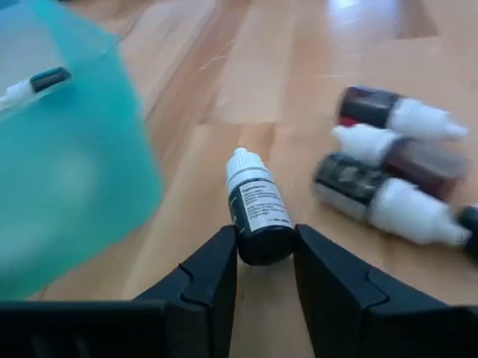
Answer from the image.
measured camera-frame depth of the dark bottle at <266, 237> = 9.7cm.
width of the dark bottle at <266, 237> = 1.7cm.
